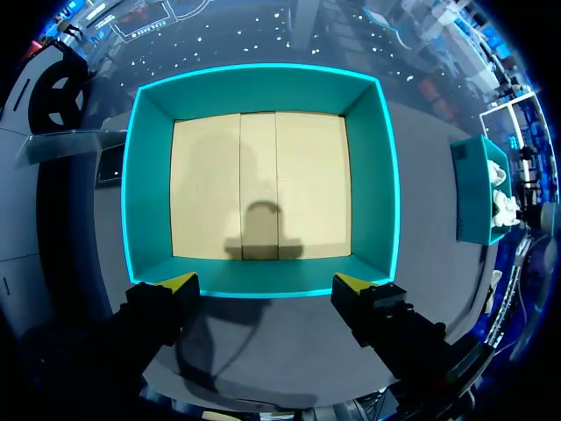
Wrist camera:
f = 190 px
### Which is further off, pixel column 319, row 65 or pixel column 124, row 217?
The more distant is pixel column 319, row 65.

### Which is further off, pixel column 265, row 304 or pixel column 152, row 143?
The more distant is pixel column 265, row 304.

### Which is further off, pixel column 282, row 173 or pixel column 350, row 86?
The more distant is pixel column 282, row 173.

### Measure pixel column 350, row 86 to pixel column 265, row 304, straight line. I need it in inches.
~16.7 in

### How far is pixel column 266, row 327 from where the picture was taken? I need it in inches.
Roughly 13.4 in from the viewpoint.

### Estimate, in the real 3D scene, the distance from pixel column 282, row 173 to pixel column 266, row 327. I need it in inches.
Estimated: 12.6 in.

